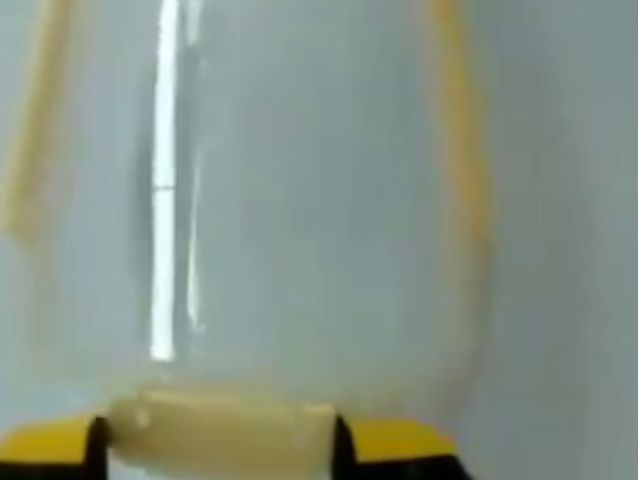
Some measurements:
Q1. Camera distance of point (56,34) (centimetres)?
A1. 21.5 cm

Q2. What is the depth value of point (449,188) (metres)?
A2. 0.201 m

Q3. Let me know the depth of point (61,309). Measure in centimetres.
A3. 19.3 cm

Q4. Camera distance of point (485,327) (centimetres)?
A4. 19.2 cm

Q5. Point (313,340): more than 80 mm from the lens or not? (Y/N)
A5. Y

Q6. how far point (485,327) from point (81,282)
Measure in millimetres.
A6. 181 mm

